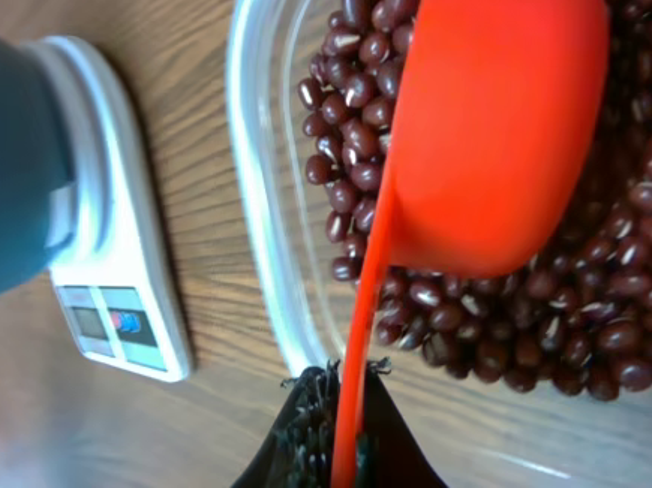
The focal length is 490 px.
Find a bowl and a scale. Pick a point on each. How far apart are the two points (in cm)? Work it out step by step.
Bowl: pixel (633, 442), depth ≈ 13.3 cm
Scale: pixel (110, 271), depth ≈ 29.6 cm
Difference in the image plane ≈ 22.7 cm
Depth difference = 29.6 - 13.3 = 16.3 cm
Straight-line distance = √(difference in the image plane² + depth difference²) = √(22.7² + 16.3²) = 27.9 cm
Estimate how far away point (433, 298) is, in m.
0.108
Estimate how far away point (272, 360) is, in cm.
23.9
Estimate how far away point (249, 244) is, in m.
0.235
